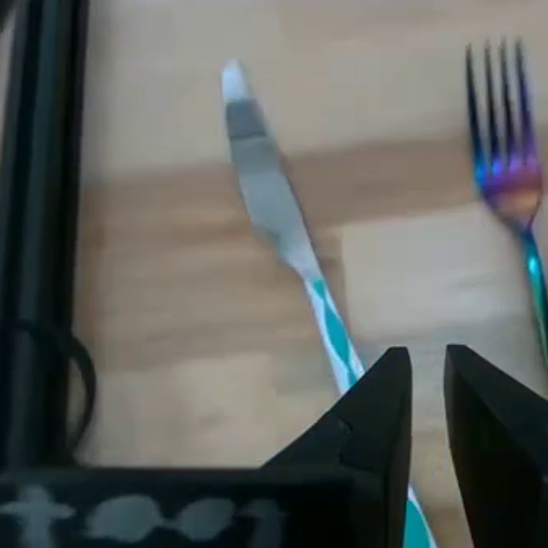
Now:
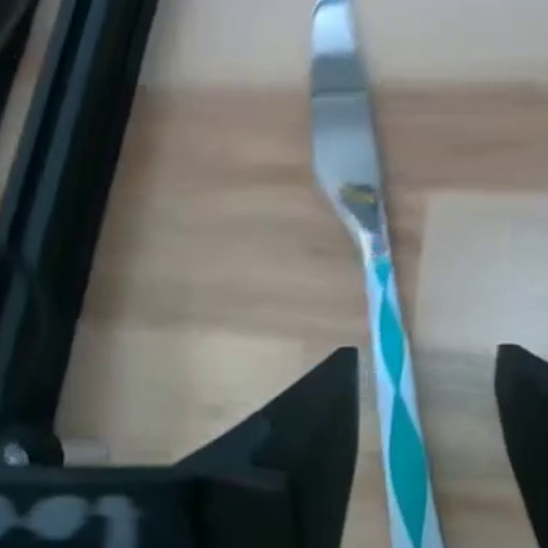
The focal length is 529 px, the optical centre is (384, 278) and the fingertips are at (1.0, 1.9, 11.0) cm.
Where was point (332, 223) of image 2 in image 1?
[271, 260]
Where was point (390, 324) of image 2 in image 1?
[334, 324]
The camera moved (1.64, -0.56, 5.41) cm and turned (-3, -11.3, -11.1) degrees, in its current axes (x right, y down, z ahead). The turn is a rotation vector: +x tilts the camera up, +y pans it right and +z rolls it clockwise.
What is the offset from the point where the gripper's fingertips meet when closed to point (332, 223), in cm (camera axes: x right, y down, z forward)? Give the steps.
In image 1: (271, 260)
Lens distortion: small
Corrected for the turn = (271, 260) rotated by (3, 11.3, 11.1) degrees = (384, 222)
Disparity in x = 384 − 332 = 52 px
Pixels from centre = 384 − 384 = 0 px
Depth = (focal length × move right − pixels from centre × move ahead) ÷ disparity = (529 × 1.64 − 0 × 5.41) ÷ 52 = (867.56 − 0) ÷ 52 = 867.56 ÷ 52 = 16.7 cm
Right of the camera = (x − centre x) × depth ÷ focal length = (332 − 384) × 16.7 ÷ 529 = -1.6 cm
Down from the camera = (y − centre y) × depth ÷ focal length = (223 − 278) × 16.7 ÷ 529 = -1.7 cm
Offset = (right, down, depth) − fingertips = (-1.6, -1.7, 16.7) − (1.0, 1.9, 11.0) = (-2.6, -3.6, 5.7) cm
Would closing now pinch that exact spot? no
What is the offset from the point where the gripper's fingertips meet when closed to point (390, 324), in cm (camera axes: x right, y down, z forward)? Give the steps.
In image 1: (334, 324)
Lens distortion: small
Corrected for the turn = (334, 324) rotated by (3, 11.3, 11.1) degrees = (433, 296)
Disparity in x = 433 − 390 = 43 px
Pixels from centre = 433 − 384 = 49 px
Depth = (focal length × move right − pixels from centre × move ahead) ÷ disparity = (529 × 1.64 − 49 × 5.41) ÷ 43 = (867.56 − 265.09) ÷ 43 = 602.47 ÷ 43 = 14.0 cm
Right of the camera = (x − centre x) × depth ÷ focal length = (390 − 384) × 14.0 ÷ 529 = 0.2 cm
Down from the camera = (y − centre y) × depth ÷ focal length = (324 − 278) × 14.0 ÷ 529 = 1.2 cm
Offset = (right, down, depth) − fingertips = (0.2, 1.2, 14.0) − (1.0, 1.9, 11.0) = (-0.8, -0.7, 3.0) cm
Would closing now pinch that exact spot? no
